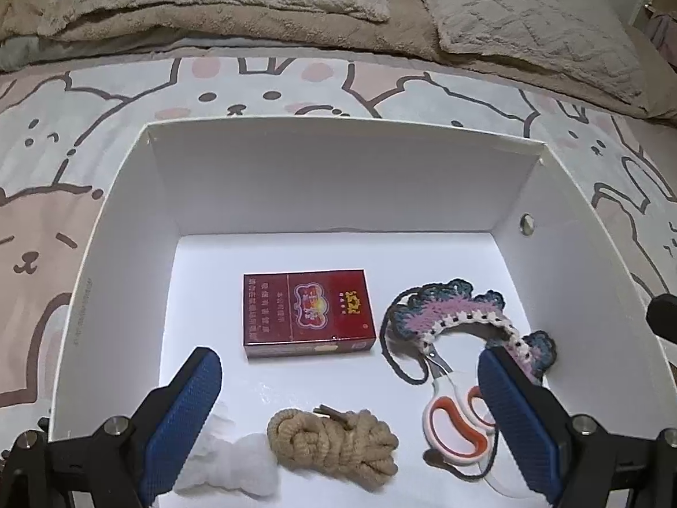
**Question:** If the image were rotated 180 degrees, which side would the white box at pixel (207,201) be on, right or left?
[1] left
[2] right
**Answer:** 2

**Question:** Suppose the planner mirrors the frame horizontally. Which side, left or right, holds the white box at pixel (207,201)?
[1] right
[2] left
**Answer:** 1

